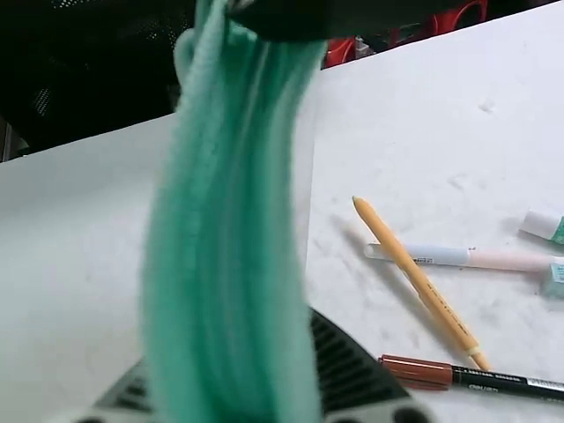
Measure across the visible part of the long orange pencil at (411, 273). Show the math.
Physical size: about 14.2 cm
Endpoints: (353, 198), (487, 370)
Apparent size = sqrt((487 - 353)^2 + (370 - 198)^2) = 218 px
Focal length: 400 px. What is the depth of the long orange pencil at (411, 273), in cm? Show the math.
Depth = focal length * physical size / apparent size = 400 * 14.2 / 218 = 26.1 cm
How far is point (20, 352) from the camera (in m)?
0.26
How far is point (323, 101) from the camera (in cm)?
44.0
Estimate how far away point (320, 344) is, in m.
0.13
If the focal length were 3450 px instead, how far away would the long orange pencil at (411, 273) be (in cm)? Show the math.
Depth = focal length * physical size / apparent size = 3450 * 14.2 / 218 = 224.7 cm
